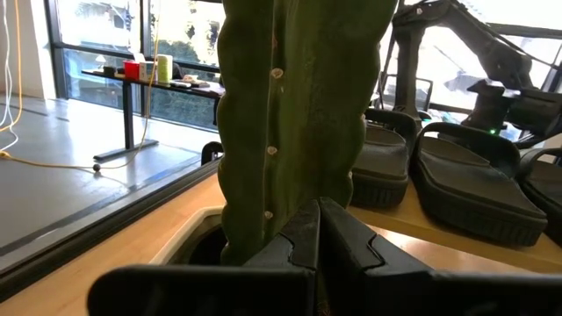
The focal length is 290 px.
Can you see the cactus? yes
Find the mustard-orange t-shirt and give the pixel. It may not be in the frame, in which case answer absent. absent
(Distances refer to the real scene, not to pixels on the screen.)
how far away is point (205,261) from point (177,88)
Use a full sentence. Point (205,261) lies at a distance from point (177,88) of about 221.7 centimetres.
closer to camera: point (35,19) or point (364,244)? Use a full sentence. Between point (35,19) and point (364,244), the one more in the foreground is point (364,244).
